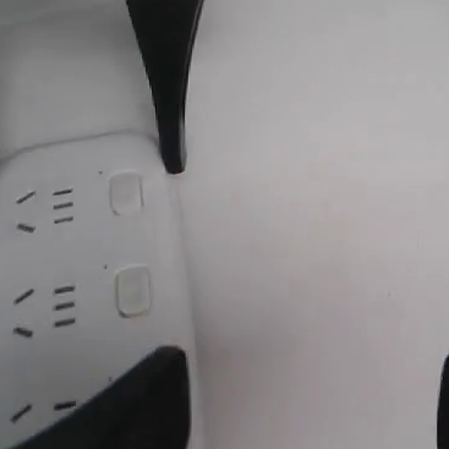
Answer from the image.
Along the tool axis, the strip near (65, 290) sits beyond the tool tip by 10.2 centimetres.
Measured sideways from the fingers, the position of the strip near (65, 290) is 8.8 centimetres left.
